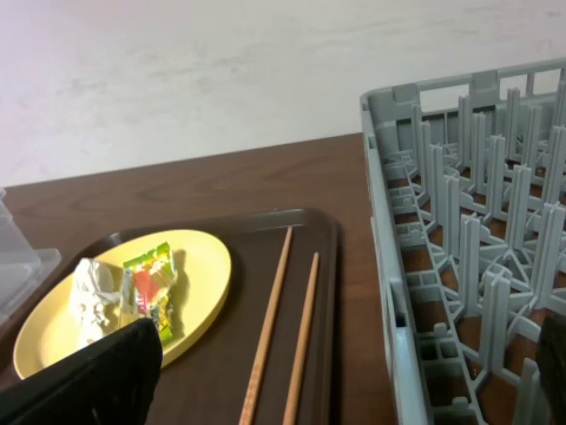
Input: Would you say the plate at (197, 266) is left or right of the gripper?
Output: left
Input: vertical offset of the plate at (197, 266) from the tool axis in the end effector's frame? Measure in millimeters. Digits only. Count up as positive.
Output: -137
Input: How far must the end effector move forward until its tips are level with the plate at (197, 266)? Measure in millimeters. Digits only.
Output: 251
